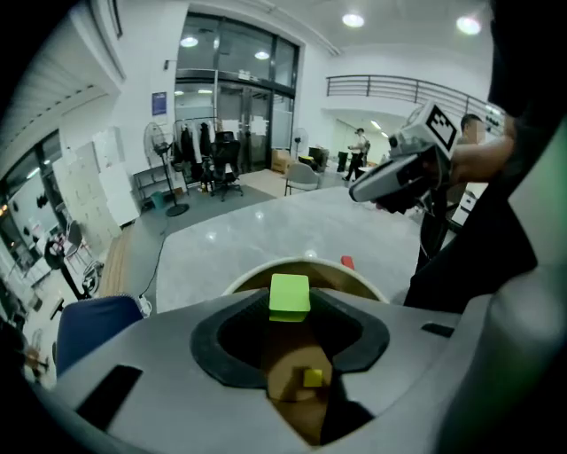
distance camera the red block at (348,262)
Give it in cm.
37.0 cm
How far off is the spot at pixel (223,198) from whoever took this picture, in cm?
227.3 cm
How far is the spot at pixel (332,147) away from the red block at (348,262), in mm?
6783 mm
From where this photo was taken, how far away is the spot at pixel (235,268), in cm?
34.8 cm
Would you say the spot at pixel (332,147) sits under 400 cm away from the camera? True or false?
false
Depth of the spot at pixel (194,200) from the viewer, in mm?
2229 mm
